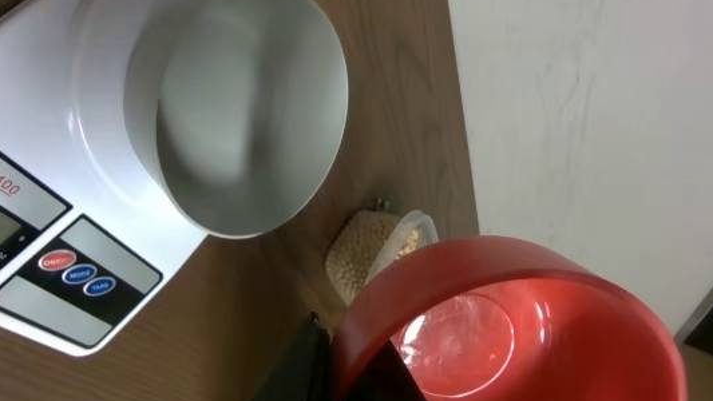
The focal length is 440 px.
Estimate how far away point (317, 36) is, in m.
0.22
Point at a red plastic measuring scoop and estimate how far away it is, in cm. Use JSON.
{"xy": [537, 350], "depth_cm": 10.6}
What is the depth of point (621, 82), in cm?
44.8
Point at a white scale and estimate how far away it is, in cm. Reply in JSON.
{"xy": [55, 238], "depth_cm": 20.5}
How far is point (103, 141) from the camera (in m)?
0.20
